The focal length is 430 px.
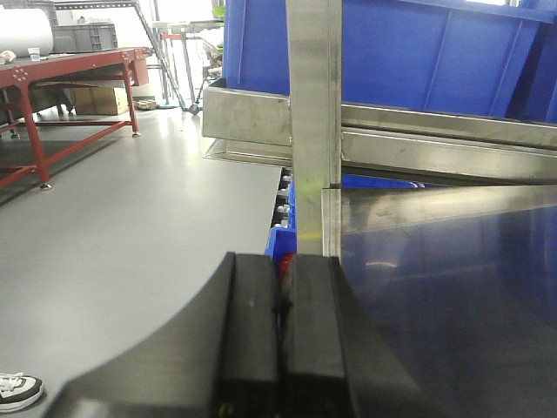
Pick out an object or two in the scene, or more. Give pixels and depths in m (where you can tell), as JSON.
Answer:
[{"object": "steel upright post", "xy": [313, 114], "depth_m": 0.525}, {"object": "red-framed table", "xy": [87, 62]}]

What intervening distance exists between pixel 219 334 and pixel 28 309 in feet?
6.64

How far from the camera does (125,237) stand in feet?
7.62

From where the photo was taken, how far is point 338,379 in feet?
0.23

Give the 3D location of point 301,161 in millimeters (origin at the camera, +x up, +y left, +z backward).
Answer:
(36, -42, -541)

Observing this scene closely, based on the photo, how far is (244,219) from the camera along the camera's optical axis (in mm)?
2526

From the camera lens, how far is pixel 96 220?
99.81 inches

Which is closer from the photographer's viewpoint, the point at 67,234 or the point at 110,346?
the point at 110,346

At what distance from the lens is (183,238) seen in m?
2.31

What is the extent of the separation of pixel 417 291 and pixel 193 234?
2074 millimetres

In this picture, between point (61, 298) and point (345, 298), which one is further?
point (61, 298)

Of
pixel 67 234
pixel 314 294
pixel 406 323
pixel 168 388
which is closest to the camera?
pixel 168 388

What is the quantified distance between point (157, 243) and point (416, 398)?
2.29 metres

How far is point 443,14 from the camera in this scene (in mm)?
596

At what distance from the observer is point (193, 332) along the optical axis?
8.0cm

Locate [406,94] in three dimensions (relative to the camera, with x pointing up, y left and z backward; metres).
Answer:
(0.142, -0.205, -0.644)

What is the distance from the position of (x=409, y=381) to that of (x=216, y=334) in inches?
1.34

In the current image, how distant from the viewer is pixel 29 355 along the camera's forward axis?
1.55 meters
